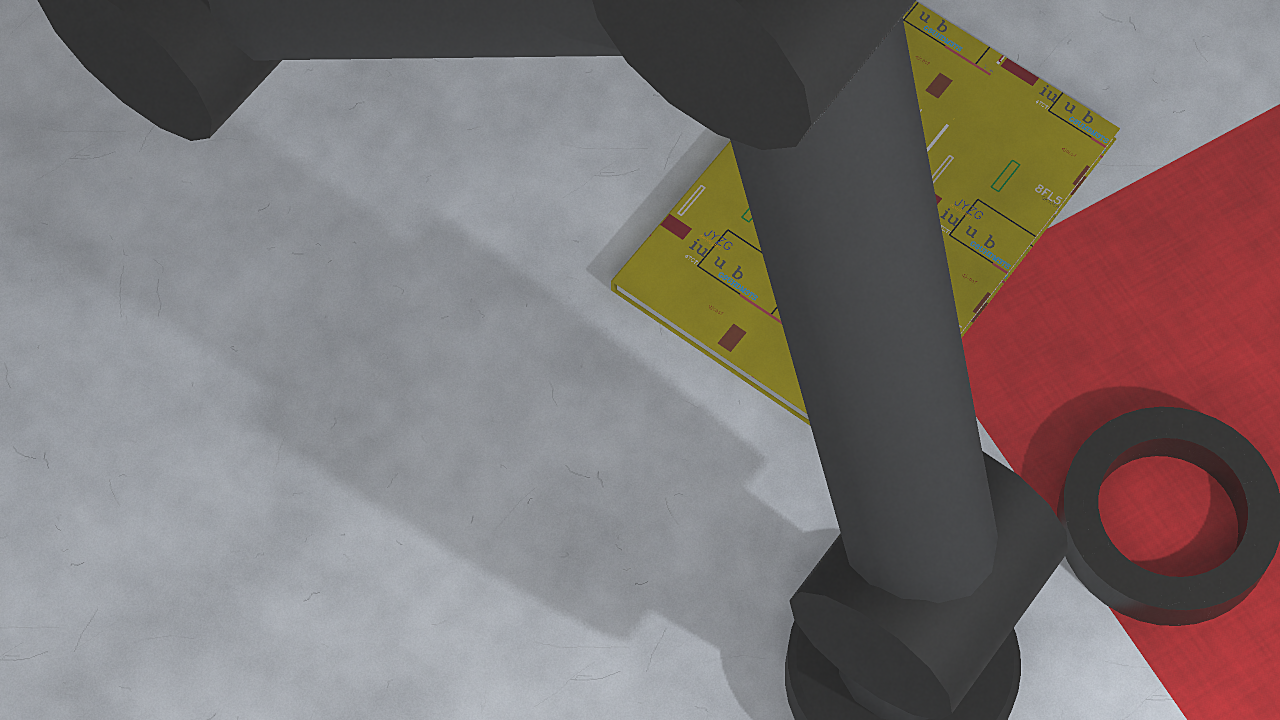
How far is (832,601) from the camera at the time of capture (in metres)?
1.157

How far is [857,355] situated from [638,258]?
1.440 ft

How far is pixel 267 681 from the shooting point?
133.1cm

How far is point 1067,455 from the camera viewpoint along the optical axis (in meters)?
1.385

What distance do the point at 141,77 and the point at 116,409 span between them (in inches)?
16.14

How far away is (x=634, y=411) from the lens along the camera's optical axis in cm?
139.5

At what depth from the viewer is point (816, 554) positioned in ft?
4.466

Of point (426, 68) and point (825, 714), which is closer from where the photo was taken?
point (825, 714)

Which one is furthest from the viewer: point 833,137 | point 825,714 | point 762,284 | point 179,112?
point 762,284

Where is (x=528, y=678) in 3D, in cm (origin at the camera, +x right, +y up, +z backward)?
(-5.6, -16.0, -133.2)

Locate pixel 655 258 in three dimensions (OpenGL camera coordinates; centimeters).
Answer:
(0.8, 5.4, -141.9)

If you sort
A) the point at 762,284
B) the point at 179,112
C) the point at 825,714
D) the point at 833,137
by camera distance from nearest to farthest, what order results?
the point at 833,137
the point at 179,112
the point at 825,714
the point at 762,284

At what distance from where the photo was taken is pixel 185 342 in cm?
141.0

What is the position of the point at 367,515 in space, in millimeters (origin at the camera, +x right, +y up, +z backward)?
(-141, -80, -1369)

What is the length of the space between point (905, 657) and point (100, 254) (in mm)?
527

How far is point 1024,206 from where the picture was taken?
1433 millimetres

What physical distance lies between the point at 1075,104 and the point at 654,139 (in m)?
0.233

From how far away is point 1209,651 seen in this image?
134.0 cm

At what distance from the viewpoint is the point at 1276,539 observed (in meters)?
1.340

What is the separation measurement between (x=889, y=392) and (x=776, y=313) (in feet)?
1.302

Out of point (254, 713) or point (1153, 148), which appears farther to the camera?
point (1153, 148)

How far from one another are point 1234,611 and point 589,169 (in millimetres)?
418

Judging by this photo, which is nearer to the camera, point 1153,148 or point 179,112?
point 179,112
